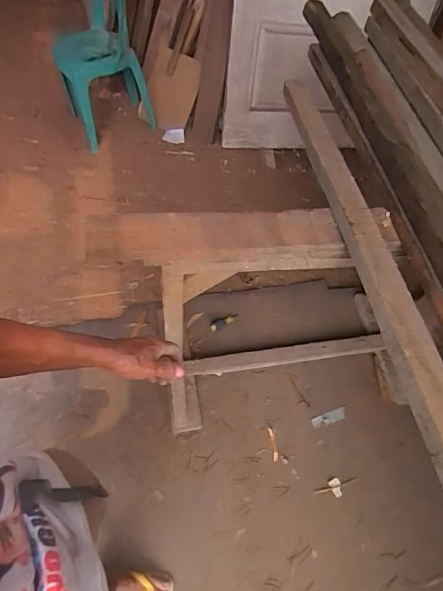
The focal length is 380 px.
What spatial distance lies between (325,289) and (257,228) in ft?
2.932

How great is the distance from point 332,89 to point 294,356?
0.837m

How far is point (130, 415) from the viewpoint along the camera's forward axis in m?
1.307

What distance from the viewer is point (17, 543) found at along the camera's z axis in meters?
0.327

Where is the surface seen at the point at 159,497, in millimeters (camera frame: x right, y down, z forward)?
(-194, 635, 1159)

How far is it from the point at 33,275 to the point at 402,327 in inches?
57.97

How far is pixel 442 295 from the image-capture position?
0.710 metres

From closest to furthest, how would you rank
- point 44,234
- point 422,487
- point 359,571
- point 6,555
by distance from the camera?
point 6,555, point 359,571, point 422,487, point 44,234

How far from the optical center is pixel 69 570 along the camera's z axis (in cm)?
40.2

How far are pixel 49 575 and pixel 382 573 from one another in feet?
3.595

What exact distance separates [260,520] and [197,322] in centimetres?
72.0

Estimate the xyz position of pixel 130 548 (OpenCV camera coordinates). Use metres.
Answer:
(-0.260, 0.727, 1.049)

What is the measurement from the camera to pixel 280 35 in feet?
5.602

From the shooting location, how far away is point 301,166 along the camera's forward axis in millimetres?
2059

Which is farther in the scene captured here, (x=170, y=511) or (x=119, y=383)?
(x=119, y=383)

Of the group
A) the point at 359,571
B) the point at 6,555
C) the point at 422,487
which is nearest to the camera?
the point at 6,555

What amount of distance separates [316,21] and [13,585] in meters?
1.477

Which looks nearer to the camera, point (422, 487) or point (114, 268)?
point (422, 487)

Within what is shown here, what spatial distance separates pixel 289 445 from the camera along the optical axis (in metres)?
1.267

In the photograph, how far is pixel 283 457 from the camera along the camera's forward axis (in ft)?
4.085

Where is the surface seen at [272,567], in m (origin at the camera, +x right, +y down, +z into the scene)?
(0.148, 0.792, 1.059)

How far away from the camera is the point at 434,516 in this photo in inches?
45.32

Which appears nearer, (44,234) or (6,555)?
(6,555)
